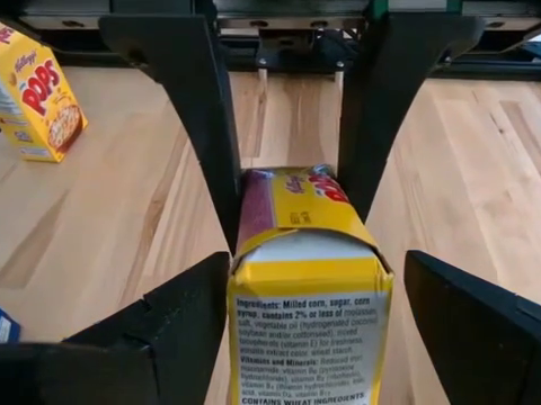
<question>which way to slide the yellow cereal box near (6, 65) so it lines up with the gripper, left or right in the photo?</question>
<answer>right</answer>
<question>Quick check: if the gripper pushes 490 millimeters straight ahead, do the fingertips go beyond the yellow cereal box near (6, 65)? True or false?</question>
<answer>true</answer>
